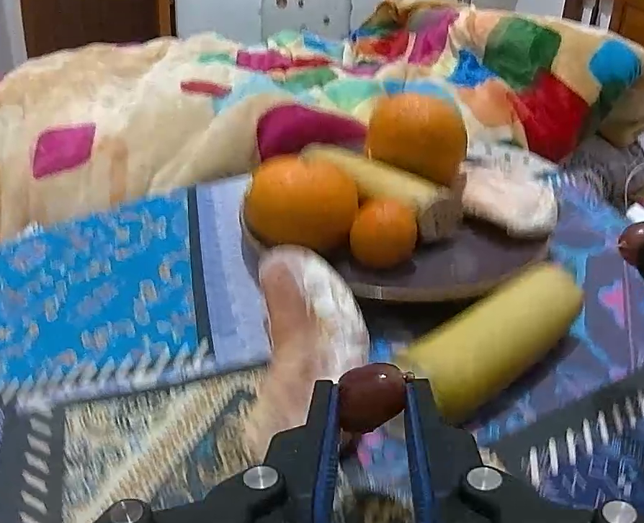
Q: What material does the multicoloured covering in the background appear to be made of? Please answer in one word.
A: Fabric
Q: How far do you reckon the colourful quilt at pixel 172,120 is from the small dark red fruit at pixel 370,398 in cm? Round it.
A: Around 52 cm
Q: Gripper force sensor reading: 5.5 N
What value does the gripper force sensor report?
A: 5.5 N
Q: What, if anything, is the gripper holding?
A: The gripper is holding a small, dark reddish-brown, oval object that resembles a fruit.
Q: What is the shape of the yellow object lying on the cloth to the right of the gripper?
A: It is roughly cylindrical with a rounded end.
